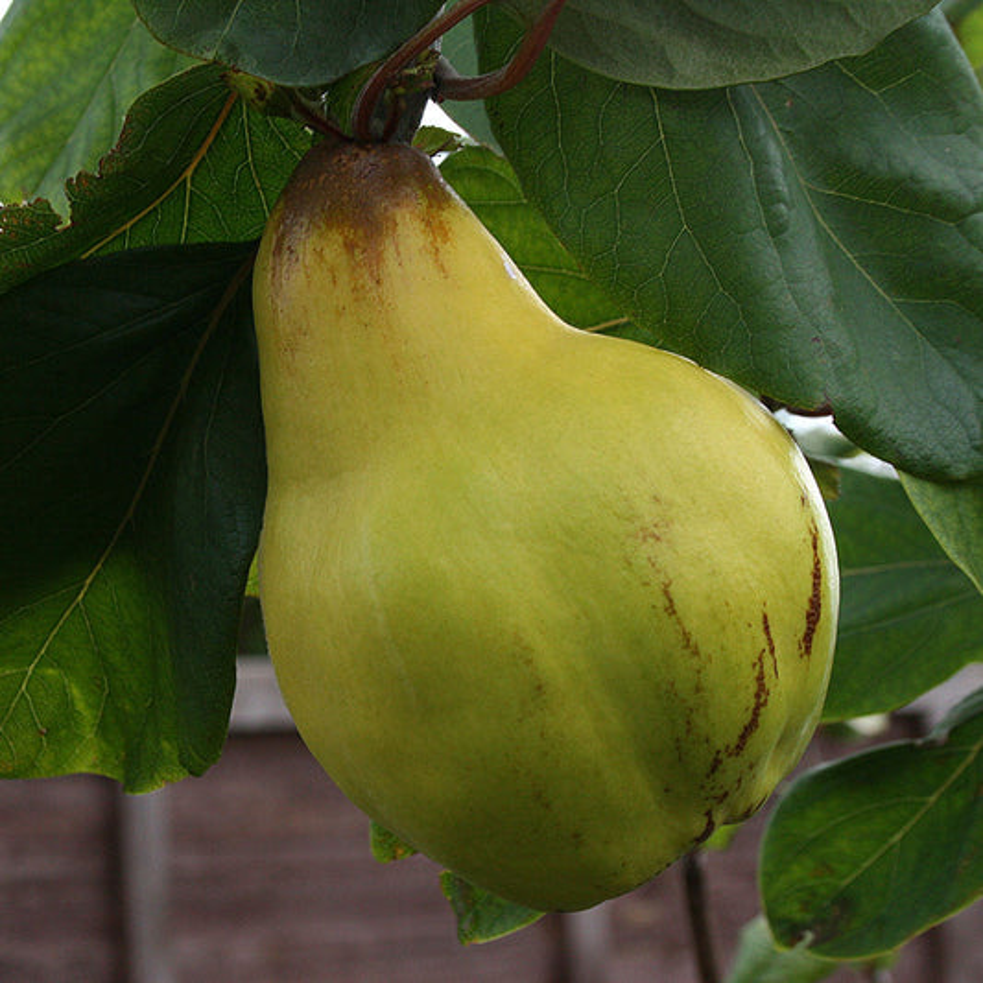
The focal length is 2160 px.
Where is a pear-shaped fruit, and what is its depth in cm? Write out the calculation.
Pixel: (521, 552)
Edge pixels: (299, 170), (692, 845)
Span in pixels = √((692 − 299)² + (845 − 170)²) = 781 px
Real span ≈ 11.0 cm
Depth = focal length × real span / span in pixels = 2160 × 11.0 / 781 = 30.4 cm
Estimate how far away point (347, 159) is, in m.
0.330
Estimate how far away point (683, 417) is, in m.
0.305
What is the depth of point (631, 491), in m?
0.296
